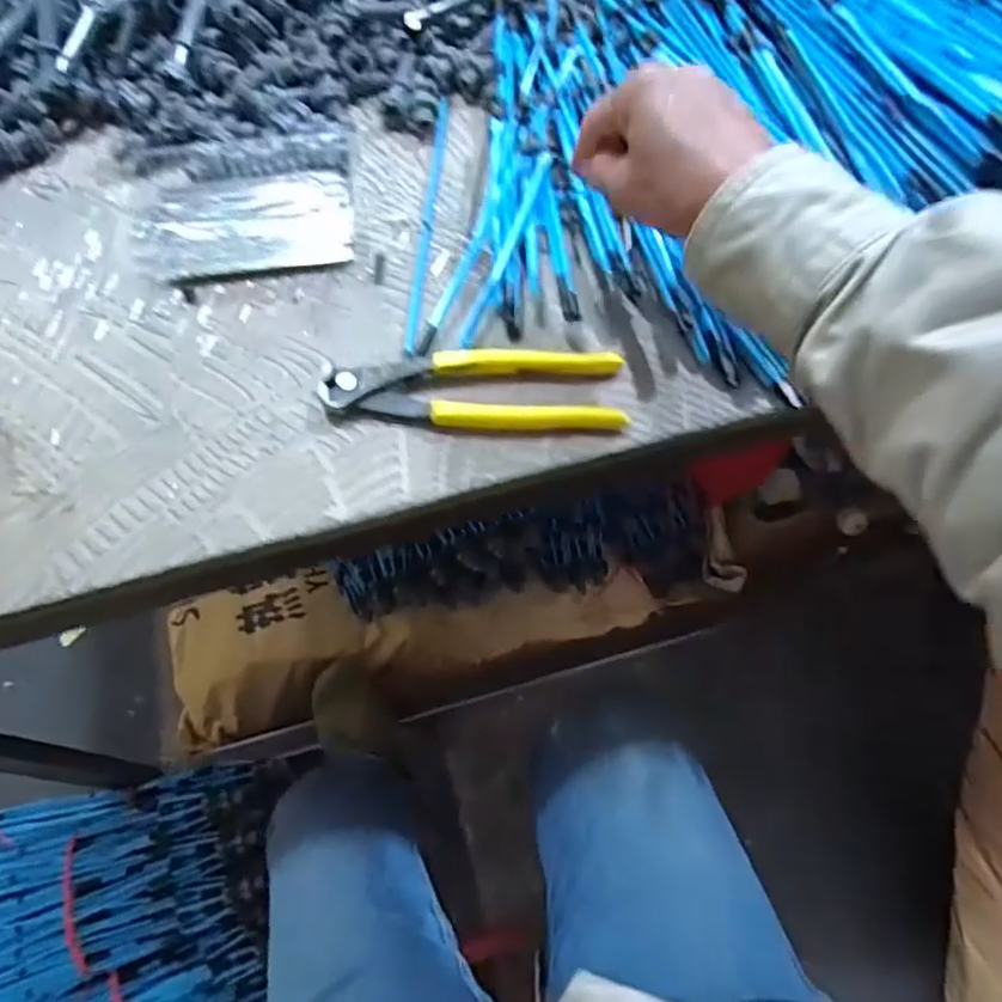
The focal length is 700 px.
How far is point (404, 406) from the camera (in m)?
0.383
